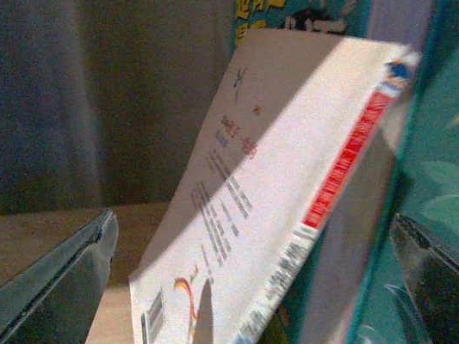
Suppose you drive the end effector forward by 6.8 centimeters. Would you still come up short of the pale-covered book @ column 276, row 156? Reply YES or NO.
NO
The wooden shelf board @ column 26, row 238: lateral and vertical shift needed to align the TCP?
It needs 20.4 centimeters to the left and 17.4 centimeters down.
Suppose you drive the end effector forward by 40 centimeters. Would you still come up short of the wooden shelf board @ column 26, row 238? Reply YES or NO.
NO
